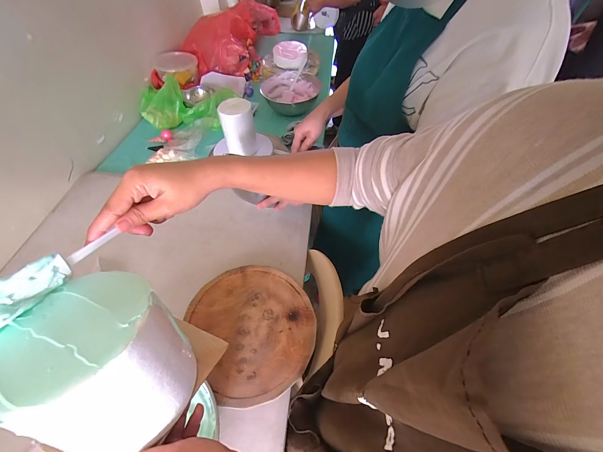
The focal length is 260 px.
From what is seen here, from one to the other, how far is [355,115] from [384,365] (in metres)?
0.466

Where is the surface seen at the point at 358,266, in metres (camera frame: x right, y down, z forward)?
(0.165, 0.117, 0.763)

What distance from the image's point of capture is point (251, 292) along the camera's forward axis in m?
0.613

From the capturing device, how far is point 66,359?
0.624 ft

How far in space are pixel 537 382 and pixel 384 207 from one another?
0.229 metres

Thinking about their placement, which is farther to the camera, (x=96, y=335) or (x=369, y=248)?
(x=369, y=248)

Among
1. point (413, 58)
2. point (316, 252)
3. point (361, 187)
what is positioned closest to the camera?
point (361, 187)

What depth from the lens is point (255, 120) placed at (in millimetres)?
1126

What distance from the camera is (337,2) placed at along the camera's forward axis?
129.3 centimetres

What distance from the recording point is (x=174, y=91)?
1002 mm

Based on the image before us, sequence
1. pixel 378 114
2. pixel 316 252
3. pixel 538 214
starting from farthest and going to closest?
1. pixel 316 252
2. pixel 378 114
3. pixel 538 214

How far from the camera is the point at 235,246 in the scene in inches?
28.60

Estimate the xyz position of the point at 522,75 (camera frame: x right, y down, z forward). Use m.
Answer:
(0.289, -0.197, 0.345)

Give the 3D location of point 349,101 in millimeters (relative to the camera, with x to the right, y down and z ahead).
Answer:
(99, -257, 544)

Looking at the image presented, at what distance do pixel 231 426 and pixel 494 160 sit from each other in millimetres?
587

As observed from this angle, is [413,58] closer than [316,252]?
Yes

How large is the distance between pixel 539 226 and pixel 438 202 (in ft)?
0.300

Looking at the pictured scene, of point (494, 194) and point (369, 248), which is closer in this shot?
point (494, 194)

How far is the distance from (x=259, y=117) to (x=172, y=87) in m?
0.337

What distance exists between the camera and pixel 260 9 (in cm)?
131.1

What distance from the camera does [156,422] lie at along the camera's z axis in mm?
249

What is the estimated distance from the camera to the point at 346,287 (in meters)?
0.778

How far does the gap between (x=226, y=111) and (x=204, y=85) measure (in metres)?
0.521
